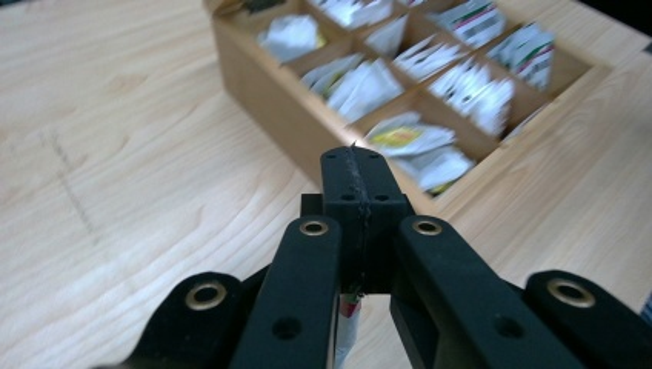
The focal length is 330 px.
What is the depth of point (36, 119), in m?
0.275
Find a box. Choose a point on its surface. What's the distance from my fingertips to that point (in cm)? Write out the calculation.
Where the fingertips would meet: pixel (356, 203), depth ≈ 11.2 cm
Box: pixel (306, 126), depth ≈ 22.3 cm
Forward = object depth - fingertip depth = 22.3 - 11.2 = 11.1 cm
Right of the fingertips ≈ -2.3 cm
Down from the fingertips ≈ -4.5 cm
Total distance = sqrt(forward^2 + right^2 + down^2) = sqrt(11.1^2 + (-2.3)^2 + (-4.5)^2) = 12.2 cm
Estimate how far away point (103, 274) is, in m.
0.213
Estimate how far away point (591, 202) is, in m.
0.281
